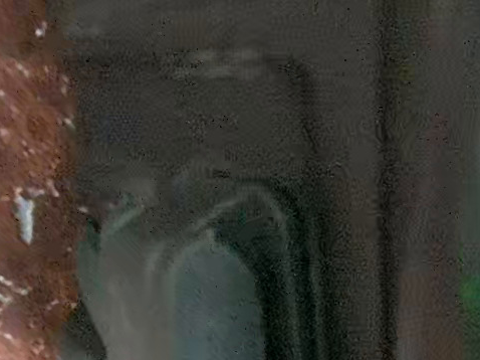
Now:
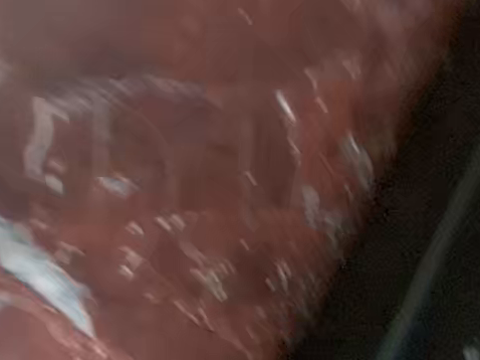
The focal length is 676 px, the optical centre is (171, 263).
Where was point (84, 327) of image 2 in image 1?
out of view
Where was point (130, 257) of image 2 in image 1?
out of view
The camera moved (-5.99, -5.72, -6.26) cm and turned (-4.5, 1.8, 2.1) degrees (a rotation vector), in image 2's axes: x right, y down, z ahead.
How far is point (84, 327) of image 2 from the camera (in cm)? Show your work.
Same point in image 1: out of view, so can't triangulate
Depth by eye ≈ 15.1 cm
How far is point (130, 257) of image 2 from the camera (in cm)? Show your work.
Same point in image 1: out of view, so can't triangulate
Depth by eye ≈ 15.5 cm
